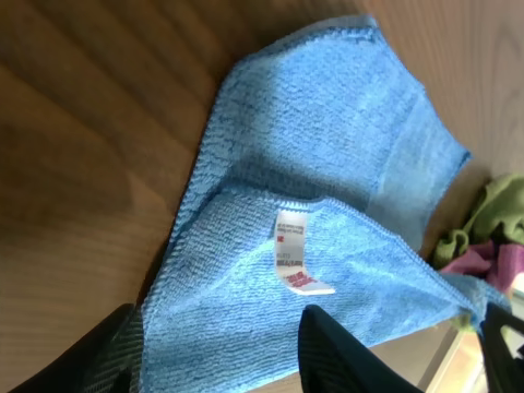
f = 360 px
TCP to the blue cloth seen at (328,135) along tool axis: 10.0 centimeters.
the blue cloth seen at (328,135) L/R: Right.
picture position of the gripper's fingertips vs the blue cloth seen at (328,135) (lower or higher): Lower.
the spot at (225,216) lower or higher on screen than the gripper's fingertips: Higher.
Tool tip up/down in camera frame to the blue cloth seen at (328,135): Up.
